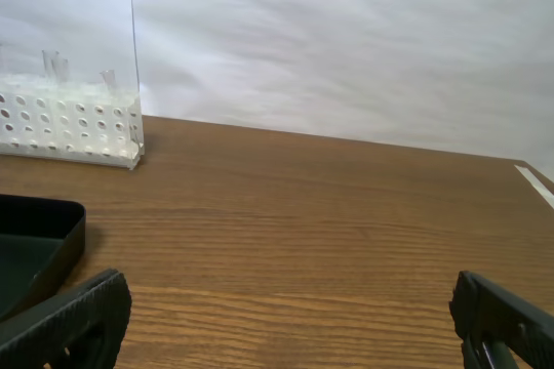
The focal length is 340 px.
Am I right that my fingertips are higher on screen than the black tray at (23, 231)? No.
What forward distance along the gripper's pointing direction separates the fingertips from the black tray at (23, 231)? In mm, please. About 186 millimetres.
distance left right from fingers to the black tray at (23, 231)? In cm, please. Left by 26.2 centimetres.
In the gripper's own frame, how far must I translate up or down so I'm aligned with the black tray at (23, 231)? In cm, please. Down by 11.6 centimetres.
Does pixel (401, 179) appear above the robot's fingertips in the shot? Yes.
